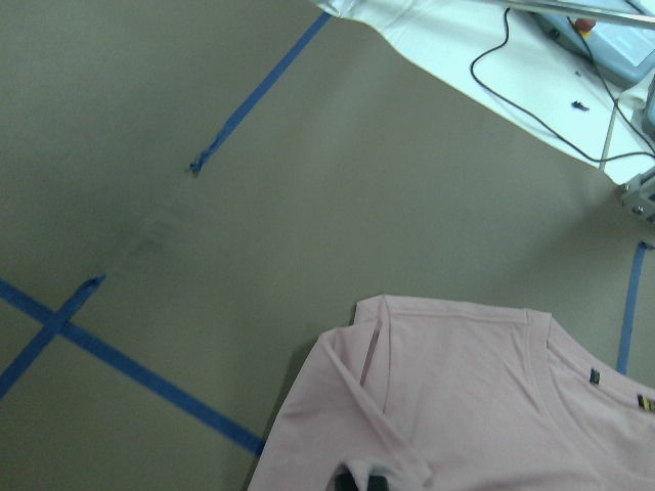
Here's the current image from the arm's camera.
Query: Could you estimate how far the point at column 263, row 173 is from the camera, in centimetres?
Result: 40.4 cm
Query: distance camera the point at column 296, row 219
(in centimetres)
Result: 39.2 cm
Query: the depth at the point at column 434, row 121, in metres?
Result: 0.485 m
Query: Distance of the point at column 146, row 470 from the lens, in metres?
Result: 0.287 m
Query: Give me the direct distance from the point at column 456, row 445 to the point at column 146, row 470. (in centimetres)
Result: 21.0 cm
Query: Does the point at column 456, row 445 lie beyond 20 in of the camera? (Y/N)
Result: N
